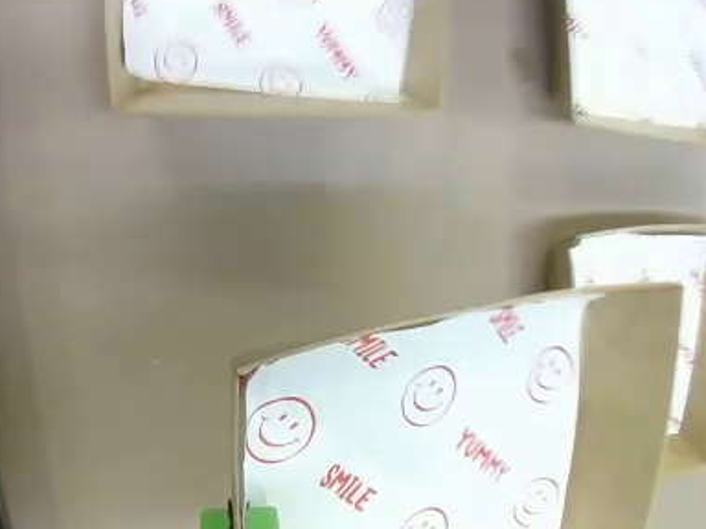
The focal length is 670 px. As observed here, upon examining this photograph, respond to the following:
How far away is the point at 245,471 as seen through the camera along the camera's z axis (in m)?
0.144

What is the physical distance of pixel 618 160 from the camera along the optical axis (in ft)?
1.107

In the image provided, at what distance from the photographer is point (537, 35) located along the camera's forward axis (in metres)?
0.310

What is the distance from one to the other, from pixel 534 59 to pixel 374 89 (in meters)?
0.086

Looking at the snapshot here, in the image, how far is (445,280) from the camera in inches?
12.78

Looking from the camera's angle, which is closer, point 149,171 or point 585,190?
point 149,171

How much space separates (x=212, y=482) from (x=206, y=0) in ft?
0.748

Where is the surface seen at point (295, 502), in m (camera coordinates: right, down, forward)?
(-0.013, 0.057, 0.153)

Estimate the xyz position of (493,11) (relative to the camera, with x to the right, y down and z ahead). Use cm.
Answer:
(6.9, -12.1, 30.1)

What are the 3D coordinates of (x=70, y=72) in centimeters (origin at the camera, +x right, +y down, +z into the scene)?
(-11.6, -8.4, 25.8)

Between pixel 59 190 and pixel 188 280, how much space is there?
0.230ft

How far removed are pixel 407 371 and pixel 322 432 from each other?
1.02 inches

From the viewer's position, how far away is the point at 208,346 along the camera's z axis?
300 mm

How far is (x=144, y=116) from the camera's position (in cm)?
27.1

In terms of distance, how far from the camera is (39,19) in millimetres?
249

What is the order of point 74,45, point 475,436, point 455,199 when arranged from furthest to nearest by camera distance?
point 455,199
point 74,45
point 475,436

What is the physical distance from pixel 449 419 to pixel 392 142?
16.3 cm

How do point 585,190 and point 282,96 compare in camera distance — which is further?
point 585,190

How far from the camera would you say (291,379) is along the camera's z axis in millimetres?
145

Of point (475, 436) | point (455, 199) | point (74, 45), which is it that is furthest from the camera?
point (455, 199)

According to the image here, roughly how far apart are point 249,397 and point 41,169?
17.9 centimetres

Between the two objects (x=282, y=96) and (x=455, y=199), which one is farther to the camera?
(x=455, y=199)

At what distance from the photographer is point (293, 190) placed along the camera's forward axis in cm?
29.5
